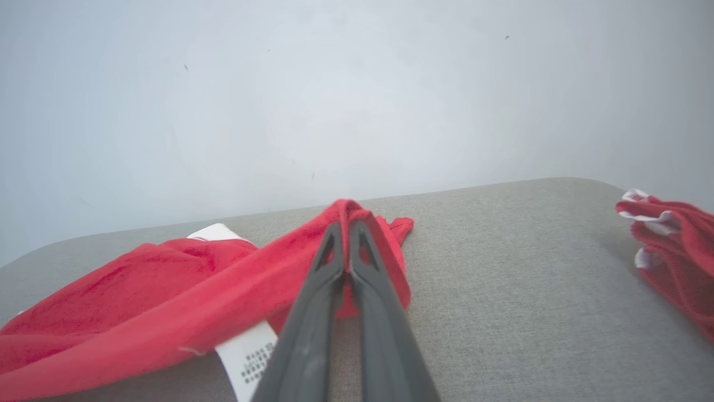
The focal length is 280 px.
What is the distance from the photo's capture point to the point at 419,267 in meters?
0.27

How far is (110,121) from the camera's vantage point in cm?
56.0

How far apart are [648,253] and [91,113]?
905 millimetres

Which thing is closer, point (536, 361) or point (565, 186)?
point (536, 361)

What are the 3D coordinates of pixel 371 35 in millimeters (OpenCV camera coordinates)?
(25, -327, 474)

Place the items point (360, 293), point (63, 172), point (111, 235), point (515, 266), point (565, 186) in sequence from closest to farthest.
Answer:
point (360, 293)
point (515, 266)
point (565, 186)
point (111, 235)
point (63, 172)

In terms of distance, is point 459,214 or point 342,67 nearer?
point 459,214

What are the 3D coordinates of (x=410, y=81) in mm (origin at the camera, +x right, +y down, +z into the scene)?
(97, -260, 504)

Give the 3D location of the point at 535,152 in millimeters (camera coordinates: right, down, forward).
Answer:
(361, -142, 548)

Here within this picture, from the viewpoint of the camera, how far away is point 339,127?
54.7 cm

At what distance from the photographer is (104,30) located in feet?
1.59

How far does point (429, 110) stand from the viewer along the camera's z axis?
0.53 m

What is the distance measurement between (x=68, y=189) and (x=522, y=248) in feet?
3.10

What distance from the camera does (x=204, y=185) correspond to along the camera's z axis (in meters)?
0.61

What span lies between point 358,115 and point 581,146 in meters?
0.45

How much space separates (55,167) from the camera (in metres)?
0.61

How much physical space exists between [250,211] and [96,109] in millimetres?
377

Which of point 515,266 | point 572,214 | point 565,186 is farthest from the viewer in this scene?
point 565,186

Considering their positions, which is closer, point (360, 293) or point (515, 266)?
point (360, 293)

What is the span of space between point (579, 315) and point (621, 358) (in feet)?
0.12

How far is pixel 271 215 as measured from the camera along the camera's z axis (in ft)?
1.45

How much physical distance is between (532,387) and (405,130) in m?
0.47

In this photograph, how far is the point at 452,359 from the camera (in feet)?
0.61
